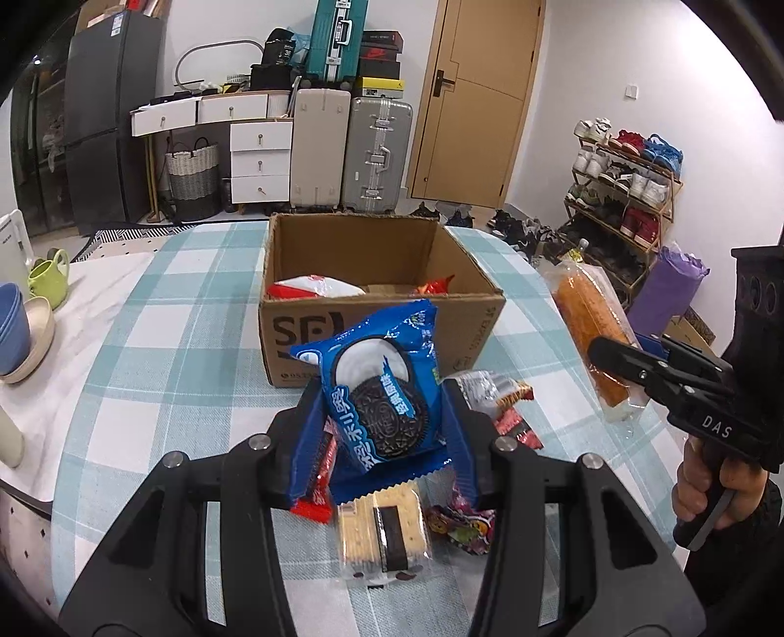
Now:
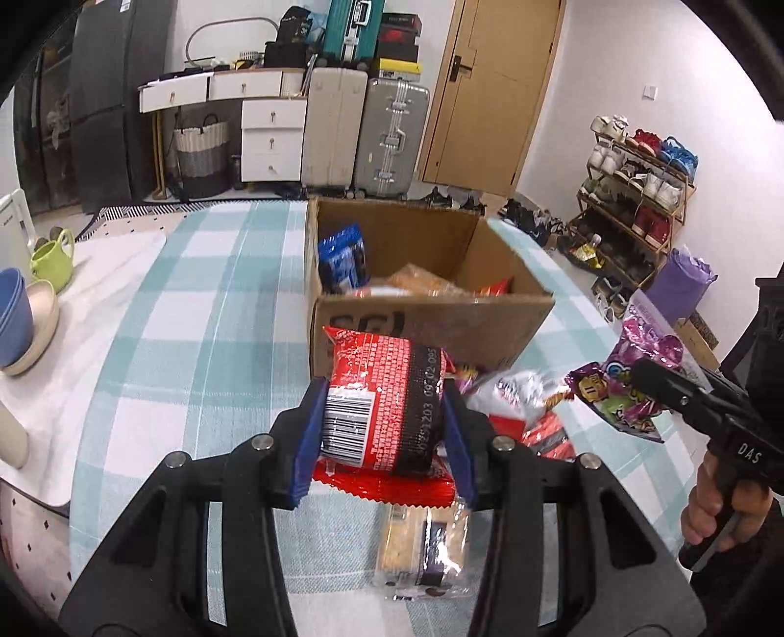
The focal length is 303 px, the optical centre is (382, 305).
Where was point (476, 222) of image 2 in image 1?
[435, 227]
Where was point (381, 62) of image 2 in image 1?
[364, 80]
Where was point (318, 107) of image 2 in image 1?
[304, 127]
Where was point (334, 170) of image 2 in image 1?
[322, 189]
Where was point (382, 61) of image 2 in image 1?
[365, 80]
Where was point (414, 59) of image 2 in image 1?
[396, 76]
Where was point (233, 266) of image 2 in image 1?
[210, 281]
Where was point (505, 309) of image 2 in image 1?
[448, 307]
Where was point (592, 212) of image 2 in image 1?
[580, 217]
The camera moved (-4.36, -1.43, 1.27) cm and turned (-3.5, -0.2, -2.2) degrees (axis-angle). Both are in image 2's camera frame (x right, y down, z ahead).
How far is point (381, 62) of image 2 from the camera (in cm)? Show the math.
Same point in image 1: (364, 80)
Lens distortion: too large to triangulate
Estimated depth: about 127.0 cm
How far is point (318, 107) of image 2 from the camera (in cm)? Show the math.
Same point in image 1: (304, 127)
Lens distortion: too large to triangulate
Estimated depth: about 131.3 cm
